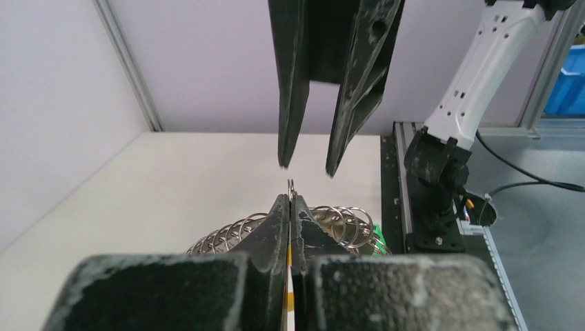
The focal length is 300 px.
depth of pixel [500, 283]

about 15.9 inches

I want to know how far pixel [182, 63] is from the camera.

about 31.8 inches

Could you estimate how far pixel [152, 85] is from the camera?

about 34.1 inches

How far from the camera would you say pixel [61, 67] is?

about 25.8 inches

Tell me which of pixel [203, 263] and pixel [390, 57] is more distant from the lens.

pixel [390, 57]

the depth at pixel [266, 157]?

about 28.5 inches

